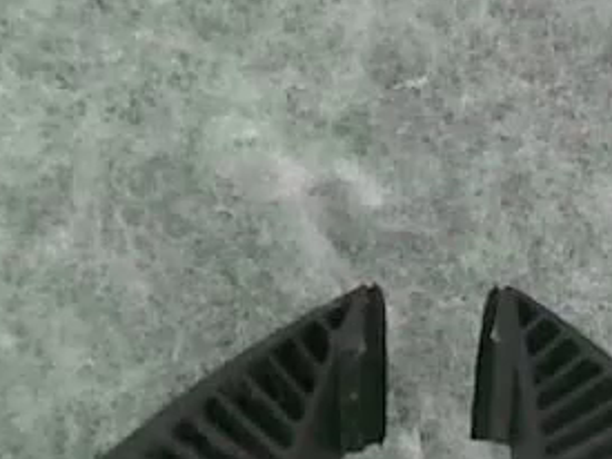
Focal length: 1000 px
(1) What is the distance between the camera and the surface at (145, 364)?
1. 5.1 centimeters
2. 14.4 centimeters
3. 8.6 centimeters
Solution: 2
(2) Measure the surface at (196, 243) to the surface at (210, 132), straight line.
Solution: 1.6 centimeters.
(3) The surface at (290, 433) and the surface at (196, 243): which is further from the camera?
1. the surface at (290, 433)
2. the surface at (196, 243)
Solution: 2
(4) Check: the surface at (352, 324) nearer than 8.9 centimeters to camera?
1. No
2. Yes
Solution: 1
(5) how far away is the surface at (96, 23) from the camera in this shot
1. 14.7 centimeters
2. 6.8 centimeters
Solution: 1
(6) does the surface at (292, 286) exceed 9.4 centimeters in distance from the camera
1. No
2. Yes
Solution: 2
(7) How much distance separates the camera from the surface at (210, 132)?
1. 6.8 centimeters
2. 14.8 centimeters
Solution: 2
